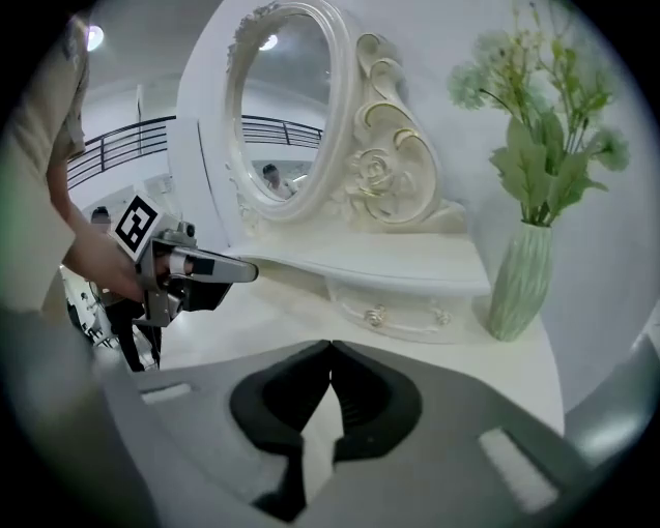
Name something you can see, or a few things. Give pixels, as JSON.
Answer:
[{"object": "mirror", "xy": [284, 113]}, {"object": "ribbed green vase", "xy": [523, 279]}]

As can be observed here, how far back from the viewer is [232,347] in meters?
0.211

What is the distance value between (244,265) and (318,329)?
136 millimetres

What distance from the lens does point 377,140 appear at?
0.191 meters

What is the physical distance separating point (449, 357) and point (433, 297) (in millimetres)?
77

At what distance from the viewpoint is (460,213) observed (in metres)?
0.170

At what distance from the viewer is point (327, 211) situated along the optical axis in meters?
0.312

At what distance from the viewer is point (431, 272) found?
11.9cm

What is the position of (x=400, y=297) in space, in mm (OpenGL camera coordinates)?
(69, -33, -143)

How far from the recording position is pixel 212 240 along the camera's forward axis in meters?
1.018

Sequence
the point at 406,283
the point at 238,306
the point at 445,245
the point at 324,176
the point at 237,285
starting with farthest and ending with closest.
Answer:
the point at 237,285 → the point at 238,306 → the point at 324,176 → the point at 445,245 → the point at 406,283

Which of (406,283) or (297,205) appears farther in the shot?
(297,205)

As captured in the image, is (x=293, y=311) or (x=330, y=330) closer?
(x=330, y=330)

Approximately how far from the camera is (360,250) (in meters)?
0.209

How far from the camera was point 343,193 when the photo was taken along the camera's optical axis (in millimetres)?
270

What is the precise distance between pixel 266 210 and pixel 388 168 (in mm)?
354

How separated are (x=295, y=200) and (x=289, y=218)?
2.32 inches

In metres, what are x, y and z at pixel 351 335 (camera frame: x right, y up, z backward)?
(0.028, -0.095, -0.193)
